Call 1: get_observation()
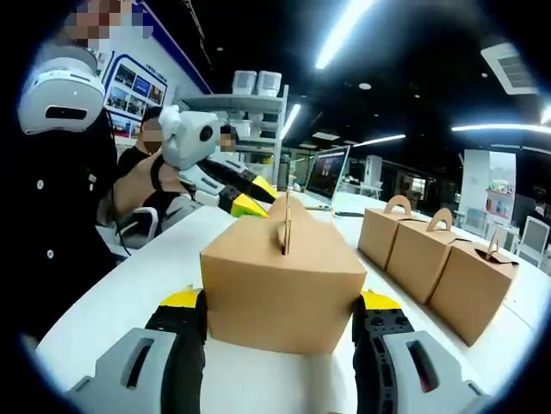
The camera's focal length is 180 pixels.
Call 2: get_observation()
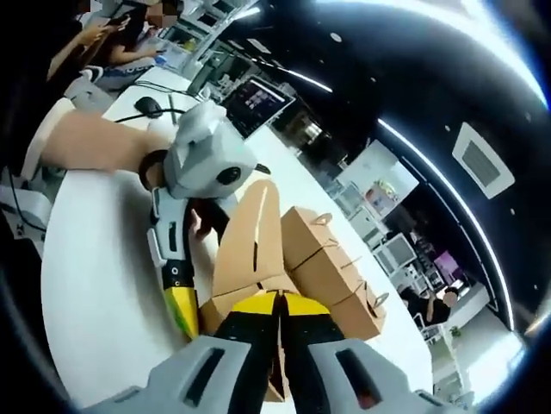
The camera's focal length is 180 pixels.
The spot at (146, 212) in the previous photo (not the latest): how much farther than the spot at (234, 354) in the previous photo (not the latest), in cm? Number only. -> 55.2
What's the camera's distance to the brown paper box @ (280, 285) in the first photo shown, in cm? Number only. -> 8.8
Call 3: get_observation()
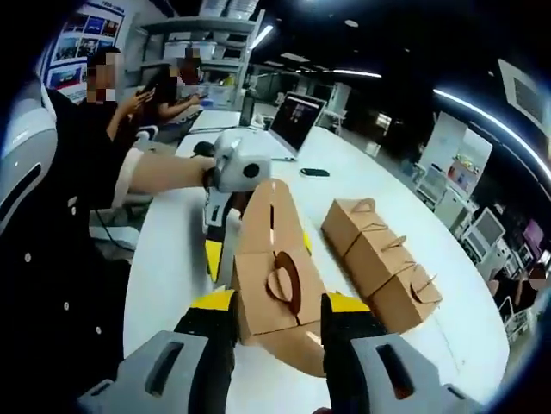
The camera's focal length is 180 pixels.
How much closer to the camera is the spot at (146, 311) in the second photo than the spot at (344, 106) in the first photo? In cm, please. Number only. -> 343.6
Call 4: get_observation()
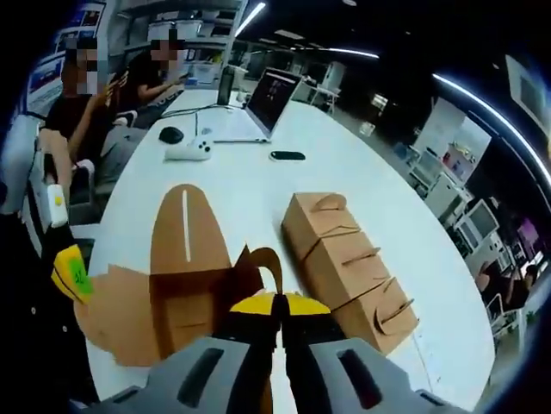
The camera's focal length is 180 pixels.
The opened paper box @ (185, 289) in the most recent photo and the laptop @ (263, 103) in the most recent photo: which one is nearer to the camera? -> opened paper box
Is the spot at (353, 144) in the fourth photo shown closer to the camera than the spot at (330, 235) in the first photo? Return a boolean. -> false
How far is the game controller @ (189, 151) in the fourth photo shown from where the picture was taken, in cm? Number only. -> 41.0
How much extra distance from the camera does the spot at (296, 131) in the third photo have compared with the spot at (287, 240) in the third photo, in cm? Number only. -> 46.1
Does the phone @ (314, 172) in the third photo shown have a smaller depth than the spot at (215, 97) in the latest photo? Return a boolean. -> true
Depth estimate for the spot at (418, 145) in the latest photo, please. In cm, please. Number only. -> 319.2
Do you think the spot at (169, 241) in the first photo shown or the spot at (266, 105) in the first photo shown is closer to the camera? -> spot at (169, 241) in the first photo shown
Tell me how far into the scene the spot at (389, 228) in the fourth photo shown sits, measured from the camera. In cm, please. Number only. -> 45.2
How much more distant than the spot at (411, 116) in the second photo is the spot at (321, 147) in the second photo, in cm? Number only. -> 236.8
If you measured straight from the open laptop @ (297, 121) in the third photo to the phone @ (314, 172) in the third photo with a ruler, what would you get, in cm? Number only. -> 25.2
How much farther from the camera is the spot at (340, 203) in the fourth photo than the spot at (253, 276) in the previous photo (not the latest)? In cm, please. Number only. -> 11.3
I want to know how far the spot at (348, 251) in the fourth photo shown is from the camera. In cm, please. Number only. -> 24.2
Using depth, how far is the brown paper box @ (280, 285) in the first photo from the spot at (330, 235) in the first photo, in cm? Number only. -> 6.8
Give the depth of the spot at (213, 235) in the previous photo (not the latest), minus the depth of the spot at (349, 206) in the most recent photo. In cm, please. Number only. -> -26.0
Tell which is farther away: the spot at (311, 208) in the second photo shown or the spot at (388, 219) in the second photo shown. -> spot at (388, 219) in the second photo shown
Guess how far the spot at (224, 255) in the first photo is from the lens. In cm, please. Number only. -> 9.0
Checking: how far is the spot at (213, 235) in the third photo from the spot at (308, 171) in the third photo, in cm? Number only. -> 46.8
